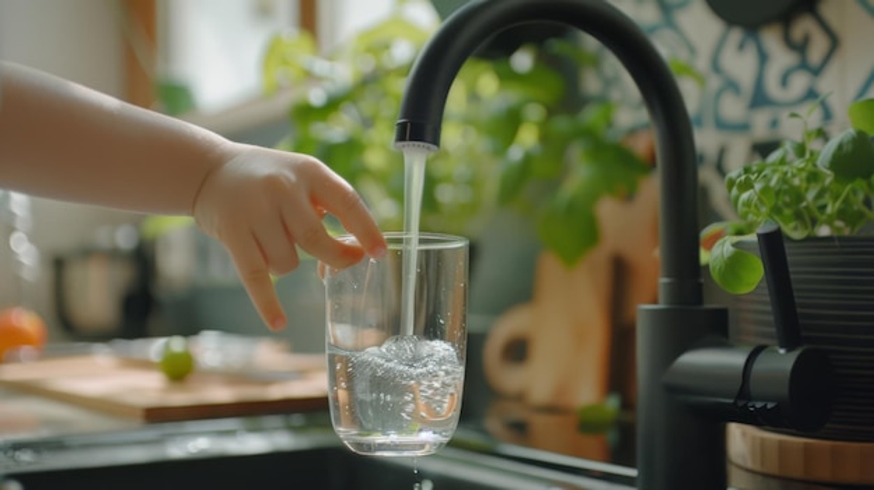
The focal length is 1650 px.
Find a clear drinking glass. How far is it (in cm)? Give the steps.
Location: (400, 345)
Edges: (383, 454), (413, 239)
Apparent size = √((413 − 383)² + (454 − 239)²) = 217 px
Physical size ≈ 11.5 cm
Depth = focal length × physical size ÷ apparent size = 1650 × 11.5 ÷ 217 = 87.4 cm
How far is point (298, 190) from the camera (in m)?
0.897
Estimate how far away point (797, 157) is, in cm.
102.2
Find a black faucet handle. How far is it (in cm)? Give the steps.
Location: (756, 384)
Edges: (665, 374), (834, 394)
Apparent size = √((834 − 665)² + (394 − 374)²) = 170 px
Physical size ≈ 9.4 cm
Depth = focal length × physical size ÷ apparent size = 1650 × 9.4 ÷ 170 = 91.2 cm
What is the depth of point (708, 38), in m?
1.322
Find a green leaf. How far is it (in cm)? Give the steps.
Location: (568, 226)
Edges: (567, 191), (570, 265)
Apparent size = √((570 − 567)² + (265 − 191)²) = 74 px
Physical size ≈ 6.1 cm
Depth = focal length × physical size ÷ apparent size = 1650 × 6.1 ÷ 74 = 136.0 cm
